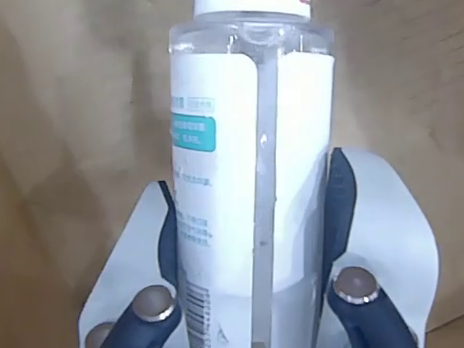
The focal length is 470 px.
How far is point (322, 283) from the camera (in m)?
0.114
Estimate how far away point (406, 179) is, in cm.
22.4
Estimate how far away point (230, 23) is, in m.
0.093
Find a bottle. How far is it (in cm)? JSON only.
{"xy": [251, 69], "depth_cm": 9.3}
